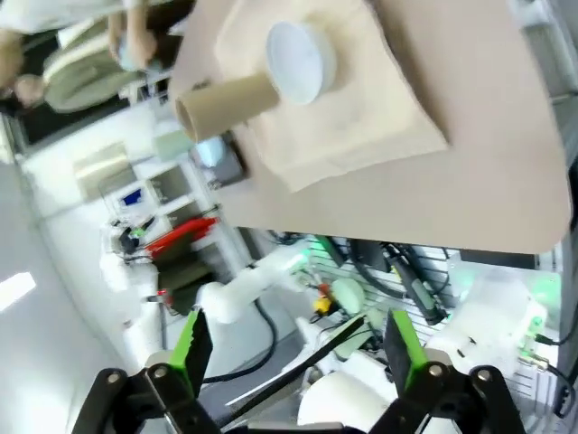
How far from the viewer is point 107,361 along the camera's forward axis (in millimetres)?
3975

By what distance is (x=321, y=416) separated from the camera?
387 mm

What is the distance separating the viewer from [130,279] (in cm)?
108.3

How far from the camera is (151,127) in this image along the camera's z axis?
4.25 metres

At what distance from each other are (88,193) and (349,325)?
4.35m

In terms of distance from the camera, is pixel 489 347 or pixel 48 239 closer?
pixel 489 347

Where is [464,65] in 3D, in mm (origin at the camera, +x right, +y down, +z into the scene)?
(164, -148, 253)

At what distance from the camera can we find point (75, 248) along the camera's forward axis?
3914mm

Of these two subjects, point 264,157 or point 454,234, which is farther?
point 264,157

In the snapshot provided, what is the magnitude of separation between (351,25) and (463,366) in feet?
1.53

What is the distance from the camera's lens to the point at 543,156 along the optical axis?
8.98 inches

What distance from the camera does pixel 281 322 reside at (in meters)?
4.78

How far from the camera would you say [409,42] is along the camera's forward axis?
28.9 cm

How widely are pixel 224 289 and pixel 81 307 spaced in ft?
13.79

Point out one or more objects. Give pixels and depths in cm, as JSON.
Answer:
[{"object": "beige mat", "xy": [361, 122], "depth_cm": 39.5}]

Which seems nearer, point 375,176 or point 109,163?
point 375,176

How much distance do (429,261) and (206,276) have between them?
3.93 meters

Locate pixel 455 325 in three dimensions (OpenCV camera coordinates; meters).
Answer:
(0.258, 0.160, 0.450)
